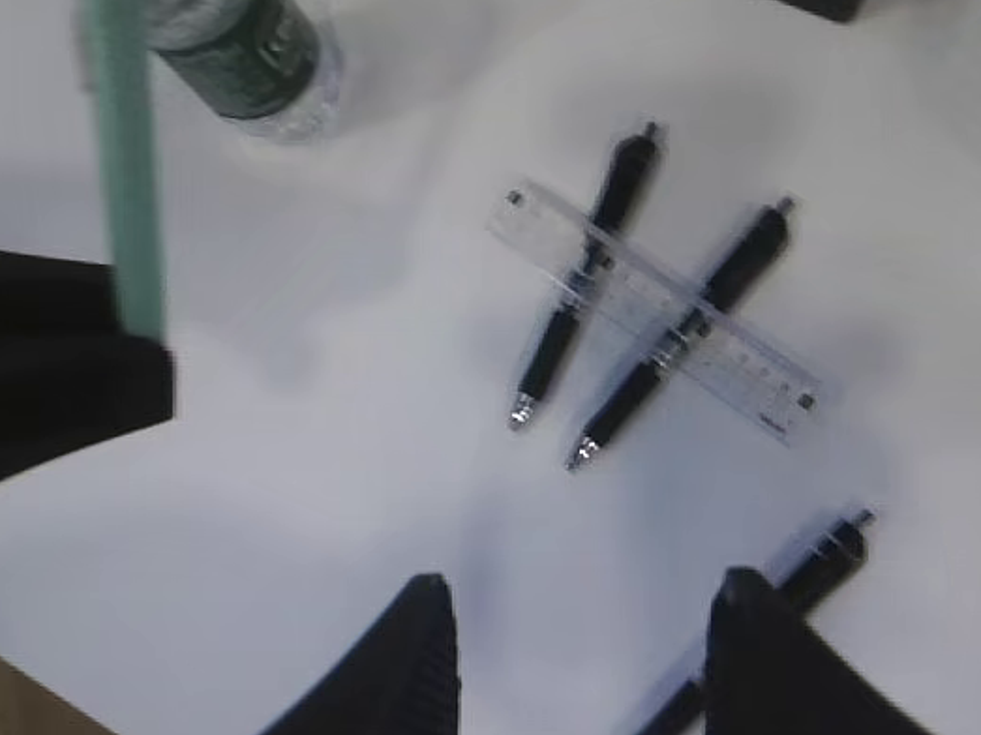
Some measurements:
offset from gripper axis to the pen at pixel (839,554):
right: 10.4 centimeters, down: 12.3 centimeters
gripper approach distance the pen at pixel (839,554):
19.2 centimeters
